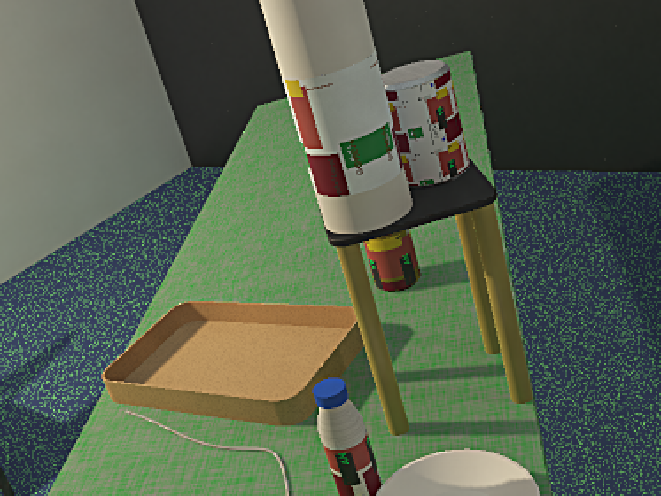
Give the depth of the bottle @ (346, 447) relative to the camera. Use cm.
80.3 cm.
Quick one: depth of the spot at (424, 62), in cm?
89.6 cm.
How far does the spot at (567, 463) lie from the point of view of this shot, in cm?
190.9 cm.
